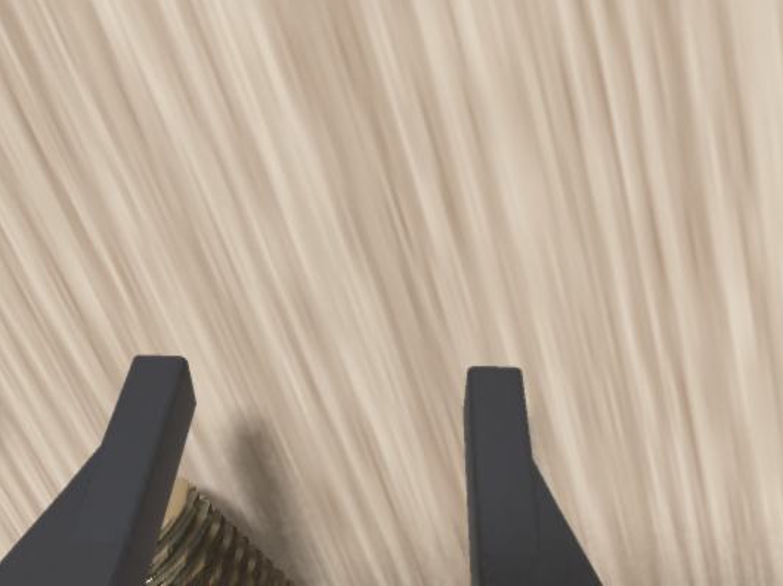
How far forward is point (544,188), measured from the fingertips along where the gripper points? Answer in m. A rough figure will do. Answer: 0.02
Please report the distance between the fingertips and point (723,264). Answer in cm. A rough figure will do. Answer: 6
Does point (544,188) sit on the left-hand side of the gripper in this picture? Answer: No.
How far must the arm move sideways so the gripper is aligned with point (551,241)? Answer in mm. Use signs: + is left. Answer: -32
